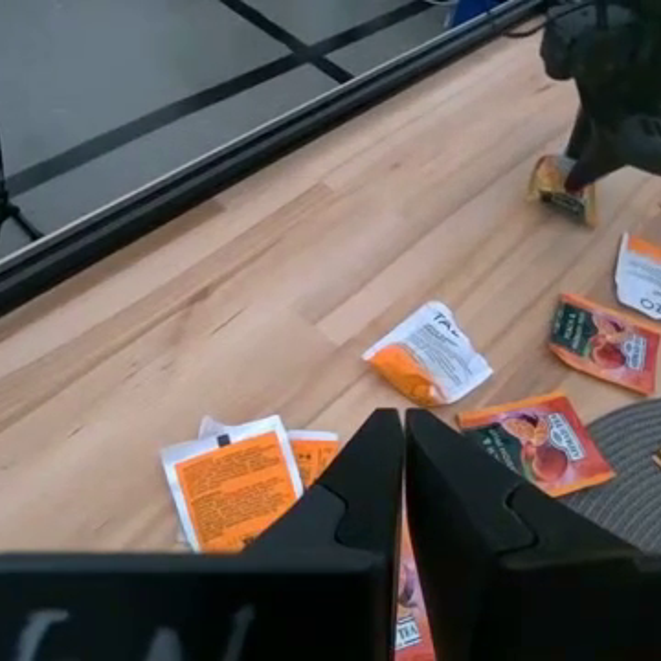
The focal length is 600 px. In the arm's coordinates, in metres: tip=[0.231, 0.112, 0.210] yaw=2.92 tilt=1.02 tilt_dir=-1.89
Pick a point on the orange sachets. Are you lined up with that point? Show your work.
Orange sachets: pixel (239, 481)
Going straight down, the gripper lands at: (300, 659)
Error right in the picture ≈ -0.037 m
Error up in the picture ≈ 0.080 m
Picture right, in the arm's axes = (cos(yaw), sin(yaw)) = (cos(2.92), sin(2.92)) = (-0.976, 0.220)
Picture up, in the arm's axes = (-sin(yaw), cos(yaw)) = (-0.220, -0.976)
Move = error right · picture right + error up · picture up = -0.037 · (-0.976, 0.220) + 0.080 · (-0.220, -0.976) = (0.019, -0.086) m
New position = tip + move = (0.231, 0.112) + (0.019, -0.086) = (0.250, 0.026) m
Length of the move = √(0.019² + (-0.086)²) = 0.088 m
Lined up (within 0.02 m)? 0.088 ≥ 0.02, so no
